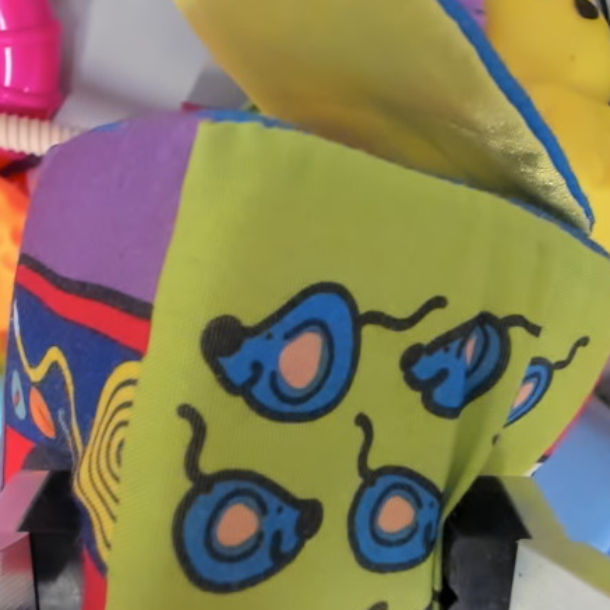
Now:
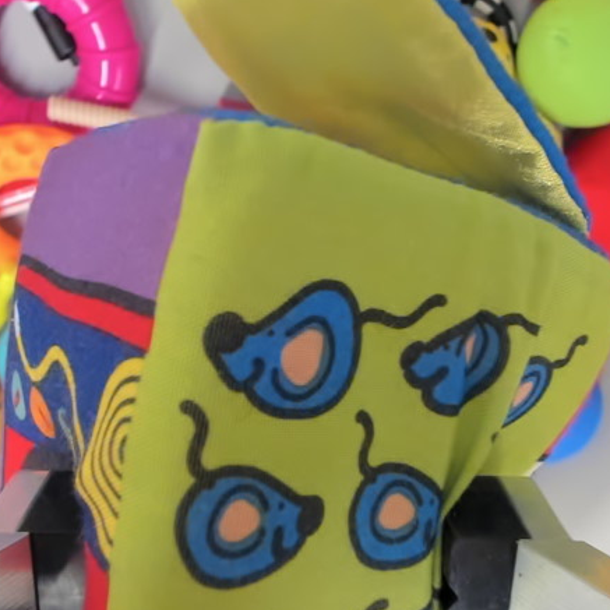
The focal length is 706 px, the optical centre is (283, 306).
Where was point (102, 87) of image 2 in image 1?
[6, 86]
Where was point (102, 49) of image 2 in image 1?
[3, 30]
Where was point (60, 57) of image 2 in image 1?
out of view
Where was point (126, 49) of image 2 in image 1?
[37, 29]
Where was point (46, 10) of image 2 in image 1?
out of view
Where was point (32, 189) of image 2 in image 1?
out of view
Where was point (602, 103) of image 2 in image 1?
out of view
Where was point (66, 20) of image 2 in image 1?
out of view
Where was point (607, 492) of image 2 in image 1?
out of view
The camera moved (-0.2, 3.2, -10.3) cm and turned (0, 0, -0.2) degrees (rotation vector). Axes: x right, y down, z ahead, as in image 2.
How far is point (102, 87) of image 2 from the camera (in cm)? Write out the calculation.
In image 1: (6, 86)
Lens distortion: small
Without the rotation = (6, 86) rotated by (0, 0, 0.2) degrees = (7, 85)
Shift in x = 7 - 102 = -95 px
Pixels from centre = 7 - 283 = -276 px
Depth = (focal length × move right - pixels from centre × move ahead) / shift = (706 × (-0.2) - (-276) × (-10.3)) / (-95) = (-141.2 - 2842.8) / (-95) = -2984 / (-95) = 31.4 cm
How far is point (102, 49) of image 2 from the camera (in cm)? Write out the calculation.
In image 1: (3, 30)
Lens distortion: small
Without the rotation = (3, 30) rotated by (0, 0, 0.2) degrees = (4, 29)
Shift in x = 4 - 102 = -98 px
Pixels from centre = 4 - 283 = -279 px
Depth = (focal length × move right - pixels from centre × move ahead) / shift = (706 × (-0.2) - (-279) × (-10.3)) / (-98) = (-141.2 - 2873.7) / (-98) = -3014.9 / (-98) = 30.8 cm
